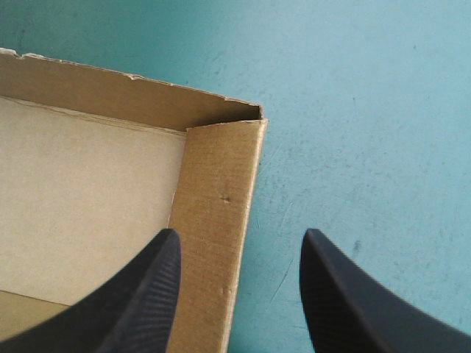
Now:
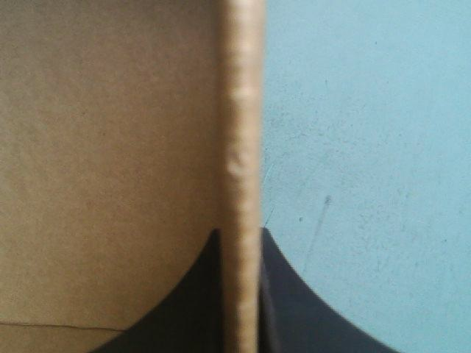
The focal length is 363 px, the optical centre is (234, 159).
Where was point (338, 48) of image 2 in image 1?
[369, 55]
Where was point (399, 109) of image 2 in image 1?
[442, 130]
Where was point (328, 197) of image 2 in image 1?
[357, 242]
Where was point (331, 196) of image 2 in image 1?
[361, 241]
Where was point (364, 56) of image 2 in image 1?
[400, 65]
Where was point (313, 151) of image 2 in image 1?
[339, 187]
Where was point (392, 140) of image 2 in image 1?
[434, 170]
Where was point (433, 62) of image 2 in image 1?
out of view
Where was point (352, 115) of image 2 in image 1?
[385, 141]
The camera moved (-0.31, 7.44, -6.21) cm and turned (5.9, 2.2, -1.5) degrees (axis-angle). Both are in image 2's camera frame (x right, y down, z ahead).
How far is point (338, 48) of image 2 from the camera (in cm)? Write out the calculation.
Same point in image 1: (369, 55)
Lens distortion: small
Corrected for the turn = (369, 55) rotated by (-5.9, -2.2, 1.5) degrees = (353, 99)
Disparity in y = 99 - 48 = 51 px
Pixels from centre = 99 - 159 = -60 px
Depth = (focal length * move down - pixels from centre * move ahead) / disparity = (363 * 7.44 - (-60) * (-6.21)) / 51 = (2700.72 - 372.6) / 51 = 2328.12 / 51 = 45.6 cm
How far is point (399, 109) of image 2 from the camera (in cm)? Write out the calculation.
Same point in image 1: (442, 130)
Lens distortion: small
Corrected for the turn = (442, 130) rotated by (-5.9, -2.2, 1.5) degrees = (424, 173)
Disparity in y = 173 - 109 = 64 px
Pixels from centre = 173 - 159 = 14 px
Depth = (focal length * move down - pixels from centre * move ahead) / disparity = (363 * 7.44 - 14 * (-6.21)) / 64 = (2700.72 - (-86.94)) / 64 = 2787.66 / 64 = 43.6 cm
